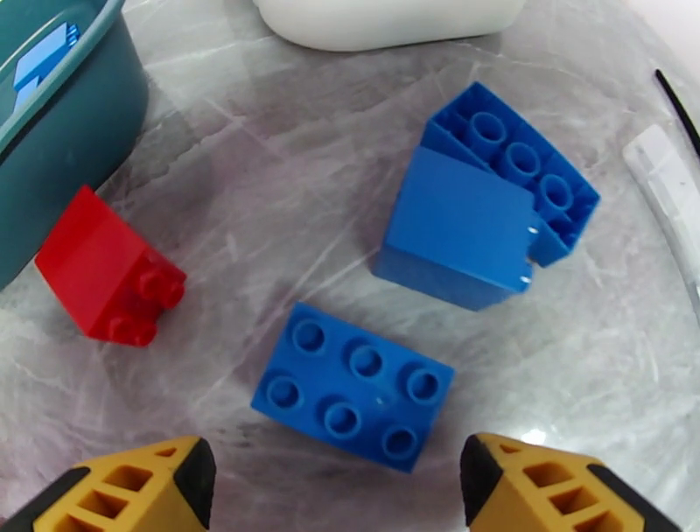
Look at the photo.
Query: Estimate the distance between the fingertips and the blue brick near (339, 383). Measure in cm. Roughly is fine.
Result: 2 cm
